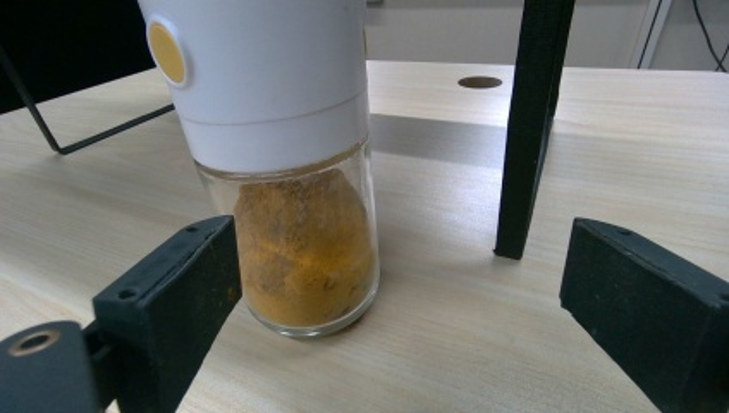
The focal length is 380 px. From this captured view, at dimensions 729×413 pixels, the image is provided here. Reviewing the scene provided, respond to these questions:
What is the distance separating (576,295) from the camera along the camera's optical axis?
3.64 inches

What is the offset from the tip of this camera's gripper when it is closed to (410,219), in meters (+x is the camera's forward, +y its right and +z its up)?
(0.158, 0.024, -0.003)

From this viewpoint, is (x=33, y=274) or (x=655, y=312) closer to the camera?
(x=655, y=312)

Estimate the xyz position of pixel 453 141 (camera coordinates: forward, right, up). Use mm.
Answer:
(376, 89, 65)

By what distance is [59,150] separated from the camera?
1.363 feet

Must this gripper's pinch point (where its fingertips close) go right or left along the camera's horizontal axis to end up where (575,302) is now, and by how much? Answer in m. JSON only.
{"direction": "right", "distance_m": 0.044}

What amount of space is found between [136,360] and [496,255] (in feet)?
0.679

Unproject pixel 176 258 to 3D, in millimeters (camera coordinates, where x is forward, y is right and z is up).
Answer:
(73, -37, -10)

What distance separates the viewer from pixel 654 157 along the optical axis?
1.054 ft

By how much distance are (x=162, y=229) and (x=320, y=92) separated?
0.689 feet

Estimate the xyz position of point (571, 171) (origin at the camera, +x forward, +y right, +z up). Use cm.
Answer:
(31.1, 17.3, 2.9)

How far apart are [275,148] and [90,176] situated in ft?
1.092

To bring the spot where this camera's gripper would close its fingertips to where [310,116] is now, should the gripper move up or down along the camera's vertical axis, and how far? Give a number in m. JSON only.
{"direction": "up", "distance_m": 0.038}

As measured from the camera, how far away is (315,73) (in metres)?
0.123

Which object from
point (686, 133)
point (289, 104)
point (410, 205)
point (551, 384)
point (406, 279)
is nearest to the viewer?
point (289, 104)

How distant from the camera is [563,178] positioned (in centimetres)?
30.4

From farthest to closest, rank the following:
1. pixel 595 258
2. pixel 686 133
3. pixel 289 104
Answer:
pixel 686 133
pixel 289 104
pixel 595 258

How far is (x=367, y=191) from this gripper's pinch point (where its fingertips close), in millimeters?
57

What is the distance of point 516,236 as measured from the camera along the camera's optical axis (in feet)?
0.714

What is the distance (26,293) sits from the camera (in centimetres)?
22.8

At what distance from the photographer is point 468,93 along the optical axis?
0.501 meters

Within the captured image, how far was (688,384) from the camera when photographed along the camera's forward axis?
0.066 m

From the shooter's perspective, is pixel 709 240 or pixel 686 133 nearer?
pixel 709 240

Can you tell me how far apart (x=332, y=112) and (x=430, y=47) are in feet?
4.704

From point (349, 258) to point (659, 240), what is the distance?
7.97 inches

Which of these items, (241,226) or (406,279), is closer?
(241,226)

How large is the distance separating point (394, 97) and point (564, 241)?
33.0 cm
